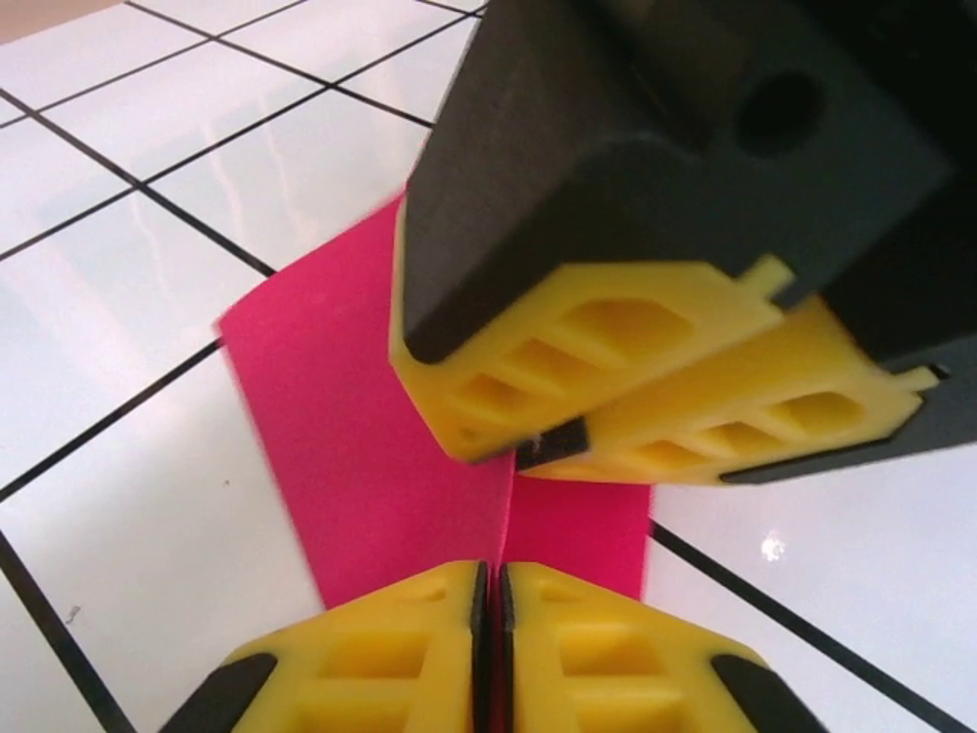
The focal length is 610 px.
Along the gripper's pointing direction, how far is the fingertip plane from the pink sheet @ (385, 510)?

Close to 39 mm.

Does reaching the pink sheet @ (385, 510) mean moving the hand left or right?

Left, I think.

